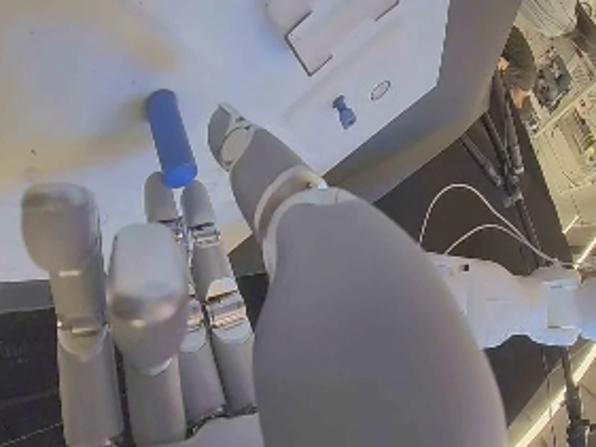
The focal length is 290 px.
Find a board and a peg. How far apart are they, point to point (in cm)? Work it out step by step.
Board: at (58, 54), depth ≈ 8.8 cm
Peg: at (170, 136), depth ≈ 12.4 cm
Gap across the image ≈ 4.8 cm
Depth gap = 12.4 − 8.8 = 3.6 cm
Distance = √(gap across the image² + depth gap²) = √(4.8² + 3.6²) = 6.0 cm
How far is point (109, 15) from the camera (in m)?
0.091
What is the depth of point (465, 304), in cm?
34.0
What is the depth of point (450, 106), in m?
0.407
